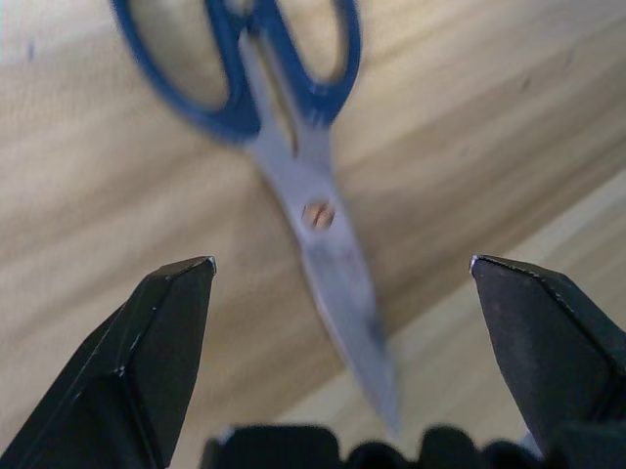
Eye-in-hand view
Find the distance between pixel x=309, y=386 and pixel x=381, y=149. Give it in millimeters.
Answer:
85
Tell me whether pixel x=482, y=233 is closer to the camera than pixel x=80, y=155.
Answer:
No
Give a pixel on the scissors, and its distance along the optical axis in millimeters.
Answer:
x=323, y=235, 128 millimetres
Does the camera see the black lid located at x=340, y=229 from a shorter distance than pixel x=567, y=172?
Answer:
Not in view
